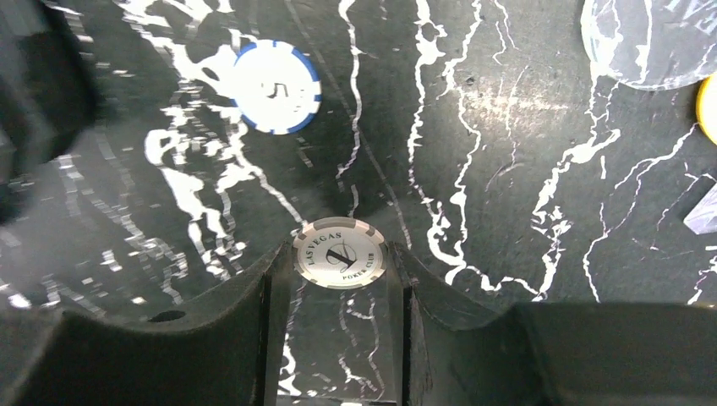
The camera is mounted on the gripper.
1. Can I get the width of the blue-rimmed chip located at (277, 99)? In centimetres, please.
3.7
